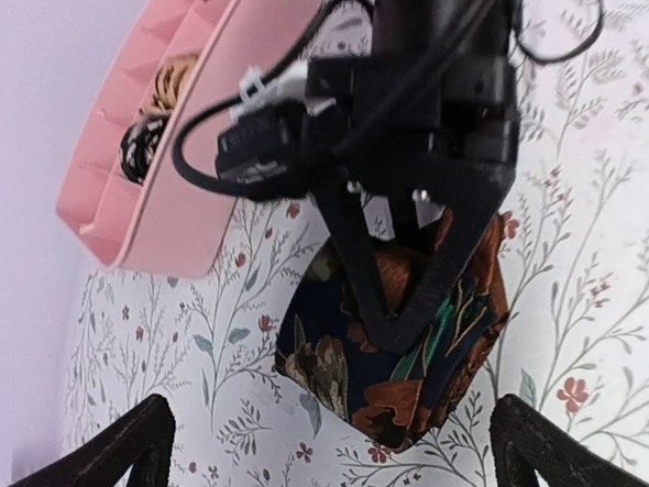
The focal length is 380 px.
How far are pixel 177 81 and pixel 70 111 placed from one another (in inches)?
10.40

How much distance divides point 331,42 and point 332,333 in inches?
9.17

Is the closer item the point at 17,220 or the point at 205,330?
the point at 205,330

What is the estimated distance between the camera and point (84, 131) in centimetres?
34.9

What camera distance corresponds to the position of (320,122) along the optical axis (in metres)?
0.115

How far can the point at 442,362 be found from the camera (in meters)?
0.121

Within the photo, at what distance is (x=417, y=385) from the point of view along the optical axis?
124 millimetres

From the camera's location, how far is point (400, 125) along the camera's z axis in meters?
0.099

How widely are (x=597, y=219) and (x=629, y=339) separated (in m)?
0.058

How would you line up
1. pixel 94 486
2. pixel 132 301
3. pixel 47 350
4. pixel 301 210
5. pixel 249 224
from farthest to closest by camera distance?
pixel 47 350, pixel 132 301, pixel 249 224, pixel 301 210, pixel 94 486

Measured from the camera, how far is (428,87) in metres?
0.092

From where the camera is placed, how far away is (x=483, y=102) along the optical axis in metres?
0.087

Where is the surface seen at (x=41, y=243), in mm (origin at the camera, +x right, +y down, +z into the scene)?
(-375, 3, 400)

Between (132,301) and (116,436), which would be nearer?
(116,436)

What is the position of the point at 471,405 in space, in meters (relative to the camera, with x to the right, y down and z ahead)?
(0.070, 0.079, 0.161)

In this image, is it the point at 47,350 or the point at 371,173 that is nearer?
the point at 371,173

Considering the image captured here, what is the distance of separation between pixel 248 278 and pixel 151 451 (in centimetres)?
18.1

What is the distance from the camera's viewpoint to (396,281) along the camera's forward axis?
0.142 meters

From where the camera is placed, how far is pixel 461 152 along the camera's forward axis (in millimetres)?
110

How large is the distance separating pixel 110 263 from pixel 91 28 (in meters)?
0.377

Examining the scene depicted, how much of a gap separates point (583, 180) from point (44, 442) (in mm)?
715

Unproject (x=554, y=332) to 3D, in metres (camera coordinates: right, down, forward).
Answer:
(0.105, 0.042, 0.147)

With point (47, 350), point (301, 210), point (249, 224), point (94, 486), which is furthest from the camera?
point (47, 350)
